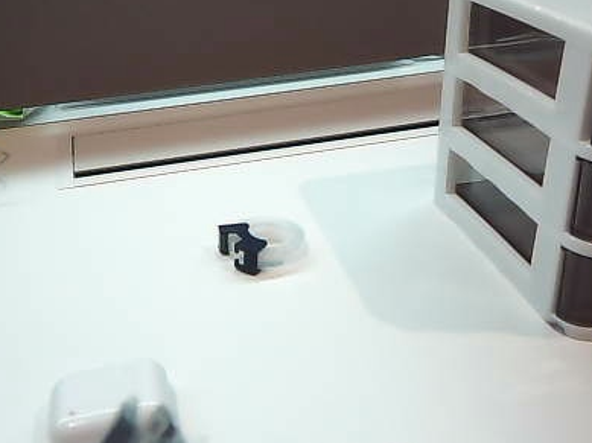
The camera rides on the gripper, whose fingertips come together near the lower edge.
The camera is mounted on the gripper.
How far forward until the jaws are level with the small white rounded case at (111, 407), in millimeters?
151 millimeters.
how much left or right till im lined up with the drawer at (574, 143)
(in millimeters)
Right by 179 millimeters.
Would a 300 millimeters advance of the TCP along its approach vector fall short of the drawer?
No.
Is the target, the small white rounded case, left or right of where the fingers are?
Left.
